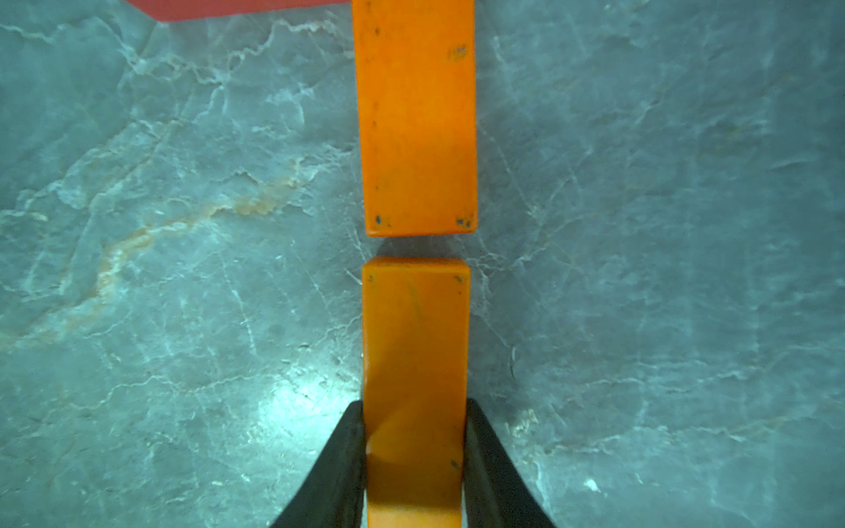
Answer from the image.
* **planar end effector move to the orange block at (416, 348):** 0.000 m left, 0.034 m up.
